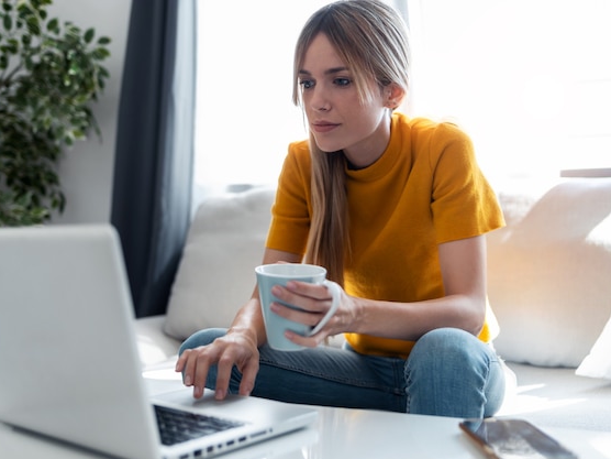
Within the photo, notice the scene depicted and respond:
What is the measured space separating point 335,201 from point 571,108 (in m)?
1.05

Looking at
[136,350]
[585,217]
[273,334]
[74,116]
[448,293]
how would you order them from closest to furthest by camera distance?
1. [136,350]
2. [273,334]
3. [448,293]
4. [585,217]
5. [74,116]

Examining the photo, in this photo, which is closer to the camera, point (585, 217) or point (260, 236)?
point (585, 217)

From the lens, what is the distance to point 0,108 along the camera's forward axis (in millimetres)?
3032

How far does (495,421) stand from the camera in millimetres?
954

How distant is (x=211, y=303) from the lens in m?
2.32

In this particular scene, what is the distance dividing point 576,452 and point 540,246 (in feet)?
3.70

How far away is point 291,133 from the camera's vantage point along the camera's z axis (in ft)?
8.76

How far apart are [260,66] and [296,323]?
1.84m

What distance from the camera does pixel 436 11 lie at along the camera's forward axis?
2.43 metres

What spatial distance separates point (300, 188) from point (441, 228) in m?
0.34

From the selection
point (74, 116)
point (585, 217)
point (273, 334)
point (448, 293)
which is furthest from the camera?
point (74, 116)

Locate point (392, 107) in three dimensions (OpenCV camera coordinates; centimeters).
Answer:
(17, -24, 158)

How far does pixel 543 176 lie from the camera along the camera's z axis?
2278mm

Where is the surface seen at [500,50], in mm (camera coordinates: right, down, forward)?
(567, -520, 2336)

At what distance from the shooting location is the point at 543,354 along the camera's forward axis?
75.2 inches

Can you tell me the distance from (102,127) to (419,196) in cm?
192

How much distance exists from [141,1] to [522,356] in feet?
5.70

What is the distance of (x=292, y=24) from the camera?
267 centimetres

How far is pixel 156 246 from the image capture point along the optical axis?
2.66m

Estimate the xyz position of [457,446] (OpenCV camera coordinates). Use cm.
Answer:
(18, 25, 93)

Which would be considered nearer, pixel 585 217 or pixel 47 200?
pixel 585 217

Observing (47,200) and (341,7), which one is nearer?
(341,7)
